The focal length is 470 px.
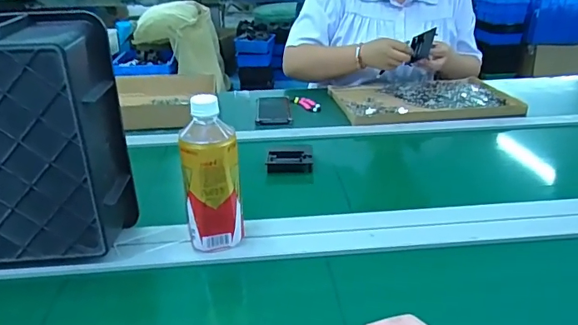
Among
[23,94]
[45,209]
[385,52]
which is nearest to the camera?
[23,94]

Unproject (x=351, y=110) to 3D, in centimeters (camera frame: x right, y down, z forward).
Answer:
(13.8, -11.4, 102.6)

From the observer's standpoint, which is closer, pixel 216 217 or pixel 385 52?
pixel 216 217

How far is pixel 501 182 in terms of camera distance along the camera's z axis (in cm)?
123.7

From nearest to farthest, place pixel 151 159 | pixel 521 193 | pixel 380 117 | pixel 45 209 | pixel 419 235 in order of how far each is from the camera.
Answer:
pixel 45 209 → pixel 419 235 → pixel 151 159 → pixel 380 117 → pixel 521 193

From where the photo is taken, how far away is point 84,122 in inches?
18.94

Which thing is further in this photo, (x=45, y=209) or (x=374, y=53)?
(x=374, y=53)

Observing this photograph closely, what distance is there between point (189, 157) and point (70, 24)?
187 mm

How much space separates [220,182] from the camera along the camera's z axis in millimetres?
529

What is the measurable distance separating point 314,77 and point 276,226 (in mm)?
765

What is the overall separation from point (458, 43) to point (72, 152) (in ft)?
3.65

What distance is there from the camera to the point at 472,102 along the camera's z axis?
1062 mm

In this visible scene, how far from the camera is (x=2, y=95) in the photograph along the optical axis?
45.0 cm

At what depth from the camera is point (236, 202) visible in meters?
0.56

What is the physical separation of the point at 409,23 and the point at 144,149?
0.79 meters

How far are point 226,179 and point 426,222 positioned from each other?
26.7cm

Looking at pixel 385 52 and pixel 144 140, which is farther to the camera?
pixel 385 52

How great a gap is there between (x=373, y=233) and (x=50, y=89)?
1.310 ft

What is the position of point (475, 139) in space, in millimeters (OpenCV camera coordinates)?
(497, -61, 1241)

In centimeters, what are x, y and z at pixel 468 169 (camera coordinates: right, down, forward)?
(48.2, 1.9, 125.5)

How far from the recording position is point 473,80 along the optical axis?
4.005 feet

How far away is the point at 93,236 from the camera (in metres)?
0.52

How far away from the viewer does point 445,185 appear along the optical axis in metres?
1.28
